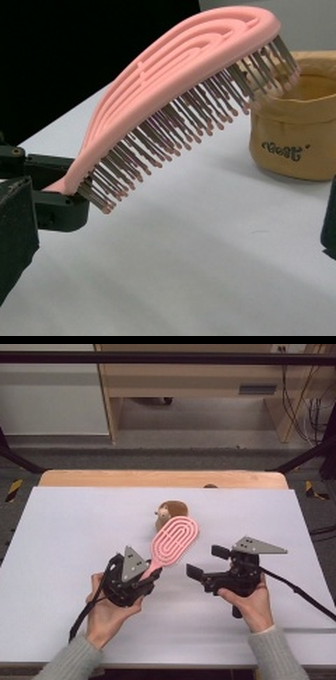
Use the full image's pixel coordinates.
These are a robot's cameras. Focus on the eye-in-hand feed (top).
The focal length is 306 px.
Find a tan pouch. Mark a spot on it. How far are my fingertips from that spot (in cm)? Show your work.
Where the fingertips would meet: pixel (174, 185), depth ≈ 11.2 cm
Tan pouch: pixel (304, 126), depth ≈ 21.5 cm
Forward = object depth - fingertip depth = 21.5 - 11.2 = 10.3 cm
Right of the fingertips ≈ 10.0 cm
Down from the fingertips ≈ -3.6 cm
Total distance = sqrt(forward^2 + right^2 + down^2) = sqrt(10.3^2 + 10.0^2 + (-3.6)^2) = 14.8 cm
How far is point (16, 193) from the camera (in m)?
0.080
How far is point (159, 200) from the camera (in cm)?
29.4
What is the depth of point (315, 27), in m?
1.288
